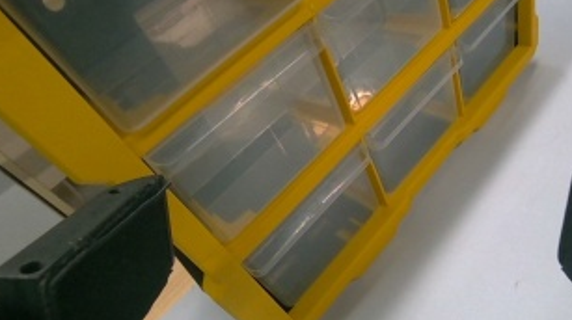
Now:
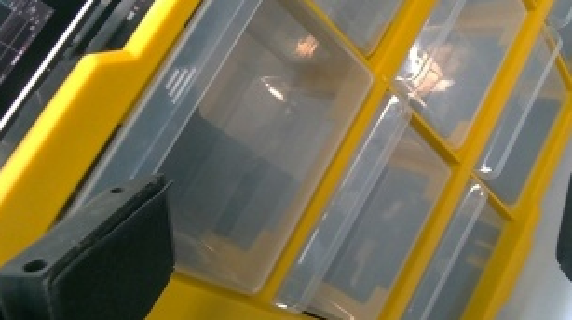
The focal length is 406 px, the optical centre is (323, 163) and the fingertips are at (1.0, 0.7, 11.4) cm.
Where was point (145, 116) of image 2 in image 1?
out of view
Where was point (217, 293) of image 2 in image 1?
[95, 110]
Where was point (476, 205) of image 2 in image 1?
[356, 165]
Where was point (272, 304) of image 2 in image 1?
[144, 157]
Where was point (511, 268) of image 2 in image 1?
[371, 248]
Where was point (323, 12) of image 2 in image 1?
out of view
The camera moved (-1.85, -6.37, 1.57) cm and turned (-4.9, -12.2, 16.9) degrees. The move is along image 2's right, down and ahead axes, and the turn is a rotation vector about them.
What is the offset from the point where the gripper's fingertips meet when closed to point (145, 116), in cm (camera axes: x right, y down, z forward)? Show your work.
Same point in image 1: out of view, so can't triangulate
Depth by eye ≈ 12.5 cm
Right of the camera = (x - centre x) * depth / focal length = (145 - 323) * 12.5 / 406 = -5.5 cm
Down from the camera = (y - centre y) * depth / focal length = (116 - 163) * 12.5 / 406 = -1.4 cm
From the fingertips = (right, down, depth) - fingertips = (-5.5, -1.4, 12.5) - (1.0, 0.7, 11.4) = (-6.5, -2.1, 1.1) cm
If I closed now, would that point be between the fingertips? no
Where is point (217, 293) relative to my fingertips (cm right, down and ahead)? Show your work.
Same point in image 1: (95, 110)
Lens distortion: small
Corrected for the turn = (95, 110) rotated by (4.9, 12.2, -16.9) degrees = (186, 132)
Disparity in y = 132 - 293 = -161 px
Pixels from centre = 132 - 163 = -31 px
Depth = (focal length * move down - pixels from centre * move ahead) / disparity = (406 * (-6.37) - (-31) * 1.57) / (-161) = (-2586.22 - (-48.67)) / (-161) = -2537.55 / (-161) = 15.8 cm
Right of the camera = (x - centre x) * depth / focal length = (217 - 323) * 15.8 / 406 = -4.1 cm
Down from the camera = (y - centre y) * depth / focal length = (293 - 163) * 15.8 / 406 = 5.1 cm
From the fingertips = (right, down, depth) - fingertips = (-4.1, 5.1, 15.8) - (1.0, 0.7, 11.4) = (-5.1, 4.4, 4.4) cm
If I closed now, would that point be between the fingertips? no
